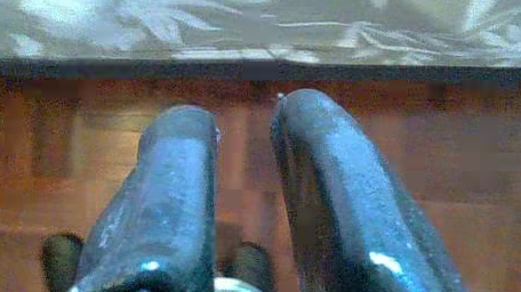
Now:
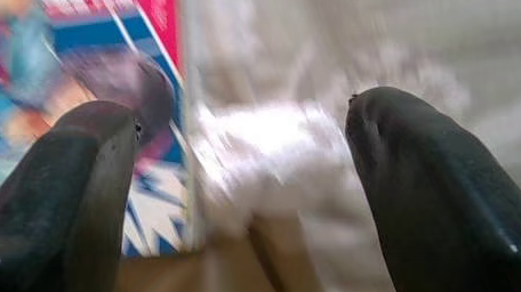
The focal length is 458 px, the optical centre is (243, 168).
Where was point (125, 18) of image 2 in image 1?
out of view
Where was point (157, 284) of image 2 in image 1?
out of view
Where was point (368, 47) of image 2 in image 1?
out of view
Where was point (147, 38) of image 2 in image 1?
out of view
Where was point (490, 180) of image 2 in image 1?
on the gripper
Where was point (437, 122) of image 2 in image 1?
on the gripper
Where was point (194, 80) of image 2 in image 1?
out of view
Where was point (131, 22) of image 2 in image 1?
out of view
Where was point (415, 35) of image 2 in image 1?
out of view
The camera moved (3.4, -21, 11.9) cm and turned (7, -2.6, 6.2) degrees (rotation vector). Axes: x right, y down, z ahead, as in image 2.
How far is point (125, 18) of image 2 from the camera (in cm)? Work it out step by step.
Match in image 1: out of view, so can't triangulate
Estimated depth: about 16.5 cm
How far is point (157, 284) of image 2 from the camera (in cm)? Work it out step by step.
Match in image 1: out of view, so can't triangulate
Estimated depth: about 16.5 cm
